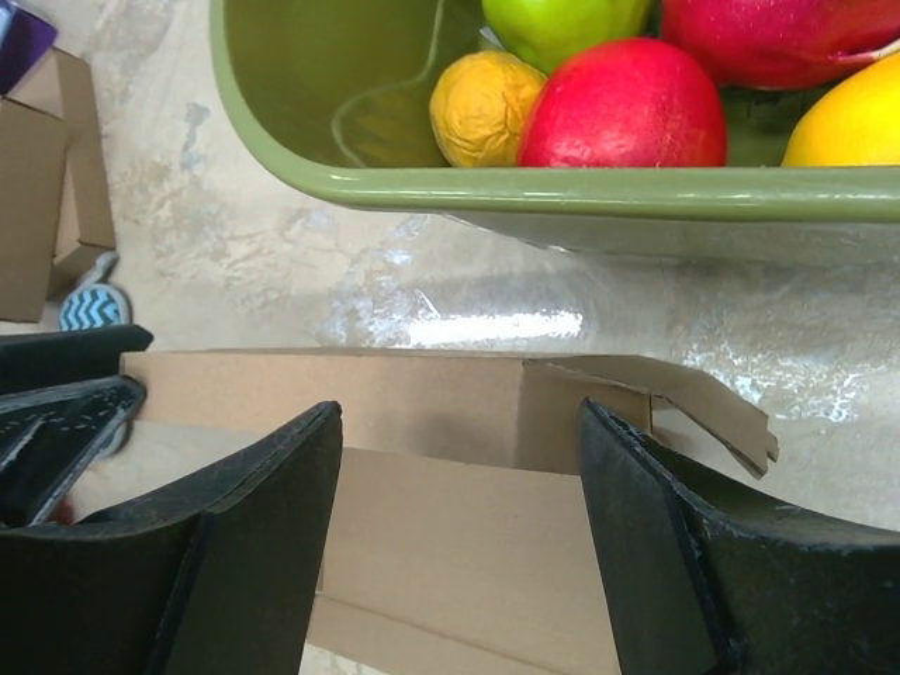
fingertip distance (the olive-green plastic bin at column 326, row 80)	0.139 metres
